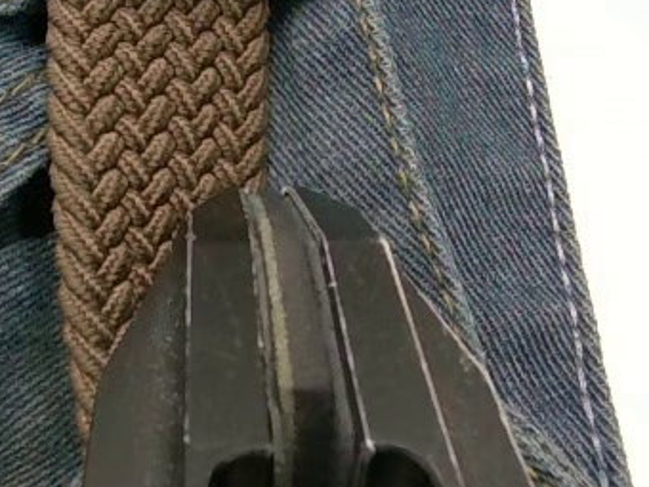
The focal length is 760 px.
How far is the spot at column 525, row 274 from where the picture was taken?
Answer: 104 mm
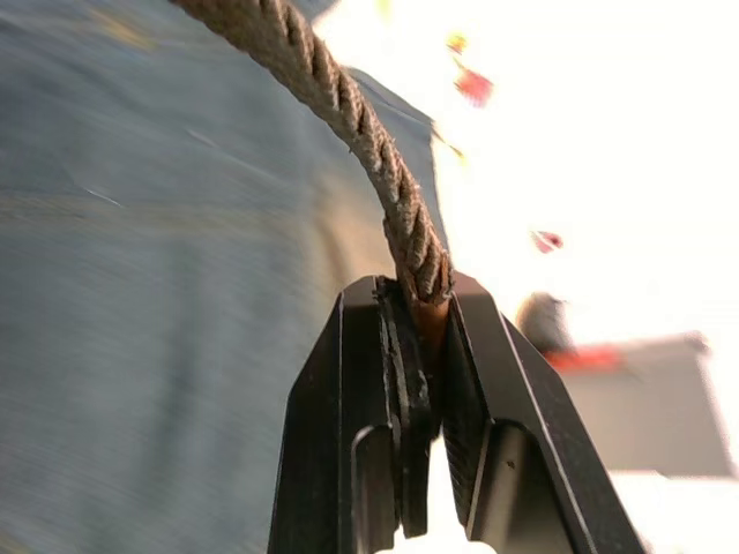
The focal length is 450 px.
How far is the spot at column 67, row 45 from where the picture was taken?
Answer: 191 mm
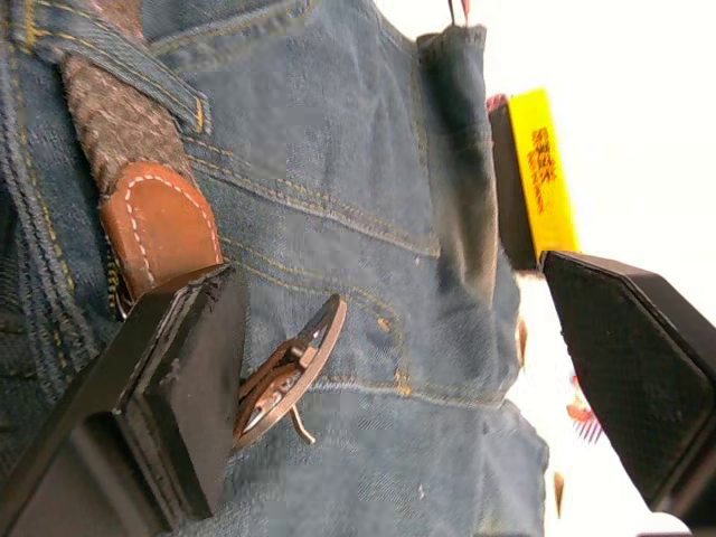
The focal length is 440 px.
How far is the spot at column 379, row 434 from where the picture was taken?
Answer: 185 mm
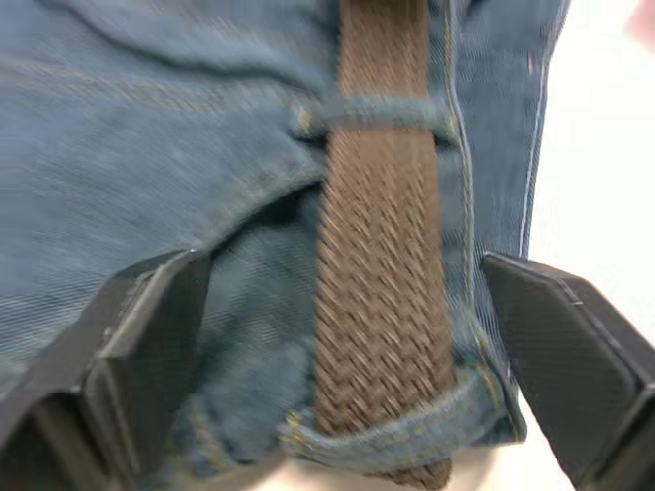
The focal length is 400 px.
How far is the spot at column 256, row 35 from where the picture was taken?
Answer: 169 mm
